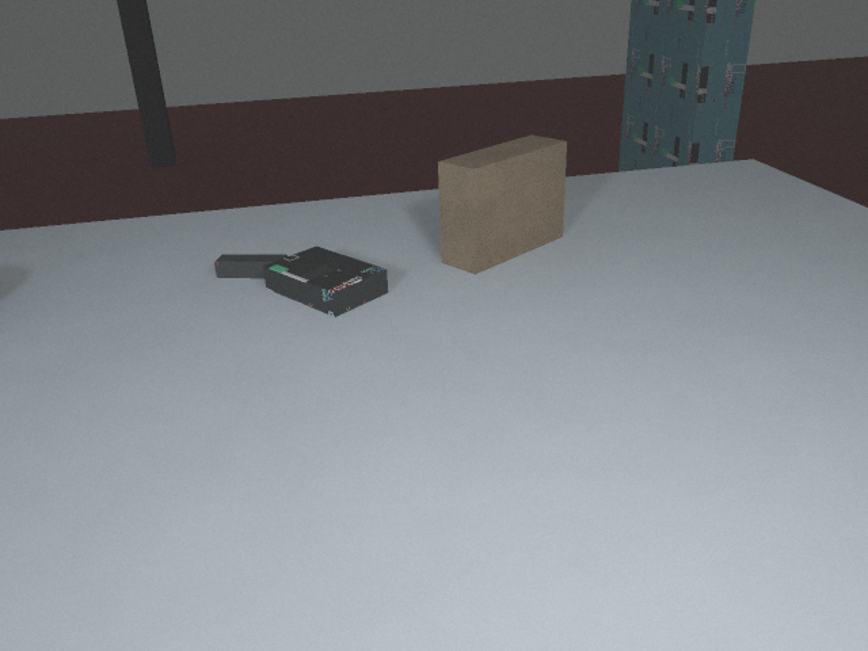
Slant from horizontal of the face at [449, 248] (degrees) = 90
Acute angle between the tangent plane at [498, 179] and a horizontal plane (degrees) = 90
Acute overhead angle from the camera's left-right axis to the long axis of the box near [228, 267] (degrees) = 6
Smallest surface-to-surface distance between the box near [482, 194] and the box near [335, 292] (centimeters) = 7.6
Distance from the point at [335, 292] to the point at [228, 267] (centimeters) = 13.5
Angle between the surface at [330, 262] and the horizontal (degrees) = 0
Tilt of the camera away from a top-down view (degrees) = 63
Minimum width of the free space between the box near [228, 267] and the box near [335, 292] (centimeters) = 0.7
